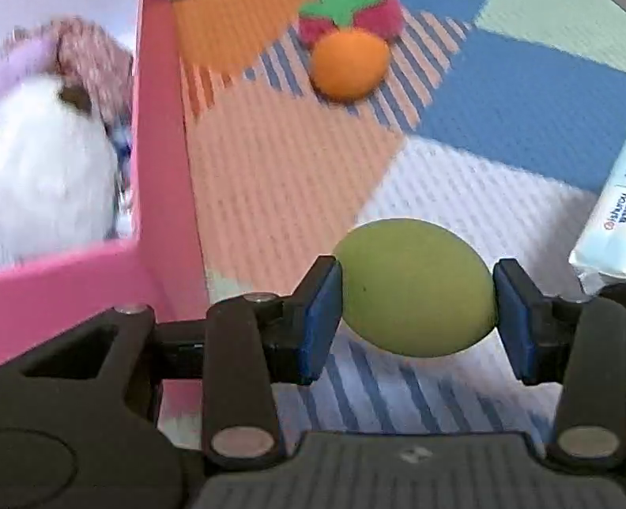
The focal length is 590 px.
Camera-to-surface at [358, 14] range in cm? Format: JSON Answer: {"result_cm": 33.6}
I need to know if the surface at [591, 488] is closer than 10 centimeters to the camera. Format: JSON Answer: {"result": true}
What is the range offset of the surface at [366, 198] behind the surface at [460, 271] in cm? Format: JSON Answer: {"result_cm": 13.5}
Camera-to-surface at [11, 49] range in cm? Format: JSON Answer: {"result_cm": 26.1}
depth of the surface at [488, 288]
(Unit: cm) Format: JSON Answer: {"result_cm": 15.7}
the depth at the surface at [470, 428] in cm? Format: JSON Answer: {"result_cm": 21.6}
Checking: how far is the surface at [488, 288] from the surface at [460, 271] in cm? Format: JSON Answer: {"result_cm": 0.9}
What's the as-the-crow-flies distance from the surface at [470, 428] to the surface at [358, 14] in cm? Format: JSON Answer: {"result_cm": 24.7}
